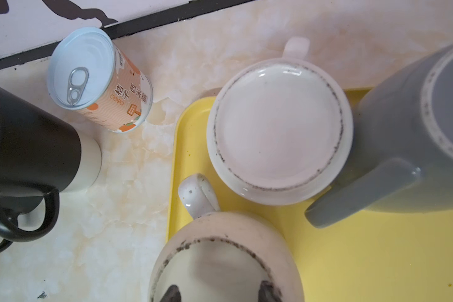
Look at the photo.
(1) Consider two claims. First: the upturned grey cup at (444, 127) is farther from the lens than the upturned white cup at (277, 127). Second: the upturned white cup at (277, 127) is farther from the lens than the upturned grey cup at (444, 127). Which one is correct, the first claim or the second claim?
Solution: the second claim
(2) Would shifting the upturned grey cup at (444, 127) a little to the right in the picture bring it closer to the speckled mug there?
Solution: no
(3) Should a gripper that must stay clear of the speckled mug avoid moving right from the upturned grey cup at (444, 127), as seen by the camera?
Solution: no
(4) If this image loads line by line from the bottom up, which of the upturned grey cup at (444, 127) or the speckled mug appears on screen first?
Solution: the speckled mug
